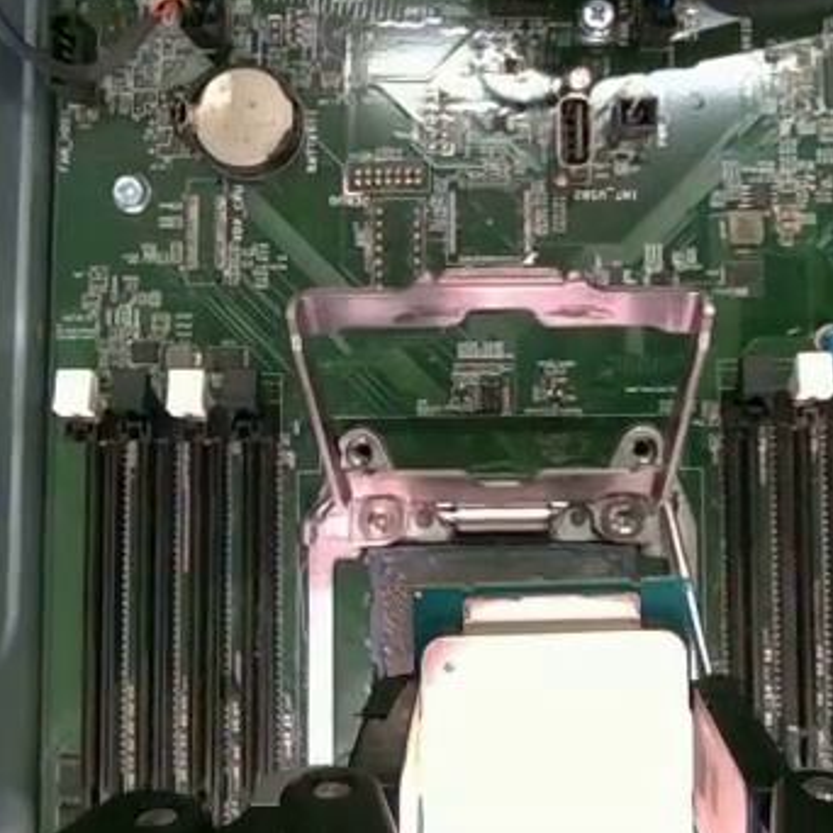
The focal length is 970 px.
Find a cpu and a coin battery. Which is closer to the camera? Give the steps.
Cpu: pixel (549, 748), depth ≈ 14.6 cm
Coin battery: pixel (242, 118), depth ≈ 19.1 cm
Compare the depths: 14.6 < 19.1
Closer: cpu
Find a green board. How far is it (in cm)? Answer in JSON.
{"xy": [459, 152], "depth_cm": 19.7}
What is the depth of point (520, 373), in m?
0.194
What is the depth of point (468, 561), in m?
0.177
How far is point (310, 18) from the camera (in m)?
0.199
